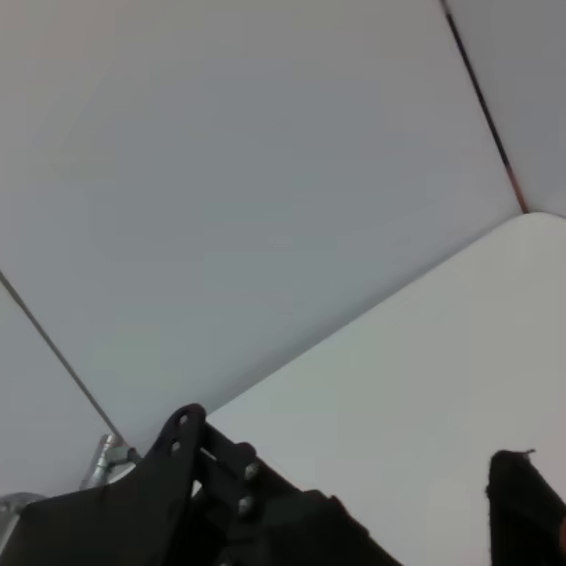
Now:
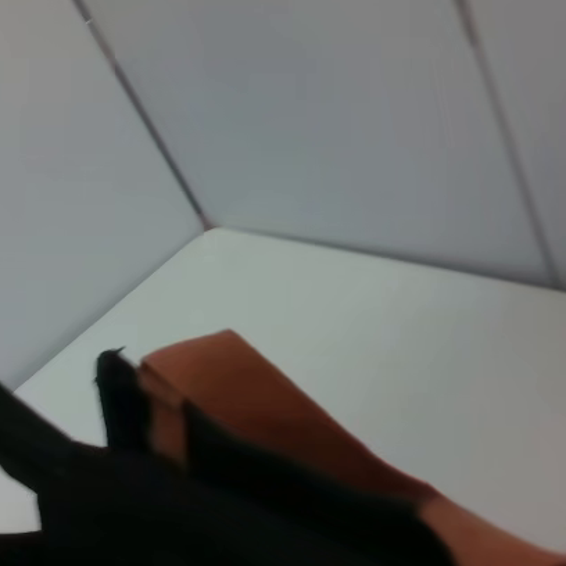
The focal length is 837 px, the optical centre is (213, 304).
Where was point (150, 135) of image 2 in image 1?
[474, 90]
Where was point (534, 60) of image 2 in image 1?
out of view
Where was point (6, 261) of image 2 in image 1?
[291, 221]
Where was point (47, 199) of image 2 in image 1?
[345, 156]
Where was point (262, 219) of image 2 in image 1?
out of view
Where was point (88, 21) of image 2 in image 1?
out of view
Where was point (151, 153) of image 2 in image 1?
[472, 111]
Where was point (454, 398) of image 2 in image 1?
out of view
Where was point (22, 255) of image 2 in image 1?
[309, 217]
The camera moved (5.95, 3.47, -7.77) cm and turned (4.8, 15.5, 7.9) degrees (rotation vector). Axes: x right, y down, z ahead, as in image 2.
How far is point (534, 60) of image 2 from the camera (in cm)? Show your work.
Same point in image 1: out of view, so can't triangulate
Depth ≈ 43.1 cm
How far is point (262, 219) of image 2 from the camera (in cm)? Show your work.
Same point in image 1: out of view, so can't triangulate
Depth ≈ 77.3 cm
